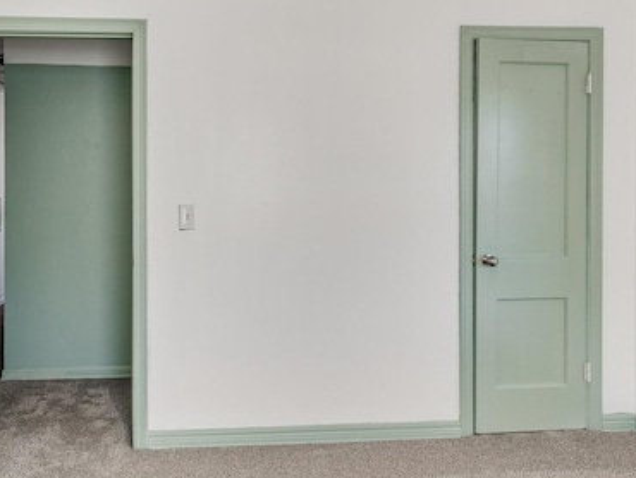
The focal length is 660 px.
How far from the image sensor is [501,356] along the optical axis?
3474 mm

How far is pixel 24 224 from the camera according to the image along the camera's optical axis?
14.7 ft

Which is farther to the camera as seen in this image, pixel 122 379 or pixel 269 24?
pixel 122 379

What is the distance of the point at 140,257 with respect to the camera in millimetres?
3206

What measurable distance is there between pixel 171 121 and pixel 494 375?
207 centimetres

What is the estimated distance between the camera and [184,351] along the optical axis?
3.27 meters

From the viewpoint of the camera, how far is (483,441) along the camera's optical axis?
3403 mm

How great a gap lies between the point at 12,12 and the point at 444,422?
291cm

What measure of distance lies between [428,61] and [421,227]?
2.75 ft

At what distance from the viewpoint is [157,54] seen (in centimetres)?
313

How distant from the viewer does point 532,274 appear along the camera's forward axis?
3.46 metres

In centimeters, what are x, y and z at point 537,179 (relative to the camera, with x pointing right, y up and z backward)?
(112, 31, -342)

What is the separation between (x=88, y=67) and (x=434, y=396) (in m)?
3.05

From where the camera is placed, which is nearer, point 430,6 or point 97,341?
point 430,6

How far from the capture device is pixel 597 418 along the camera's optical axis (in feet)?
11.7

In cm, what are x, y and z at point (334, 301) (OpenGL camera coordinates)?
(8, -31, -334)

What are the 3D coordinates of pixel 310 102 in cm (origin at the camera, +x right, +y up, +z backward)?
(-4, 68, -324)

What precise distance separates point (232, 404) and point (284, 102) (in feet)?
4.96

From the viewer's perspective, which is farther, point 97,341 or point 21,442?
point 97,341

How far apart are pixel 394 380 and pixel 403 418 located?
194mm

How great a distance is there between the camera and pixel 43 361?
4528mm
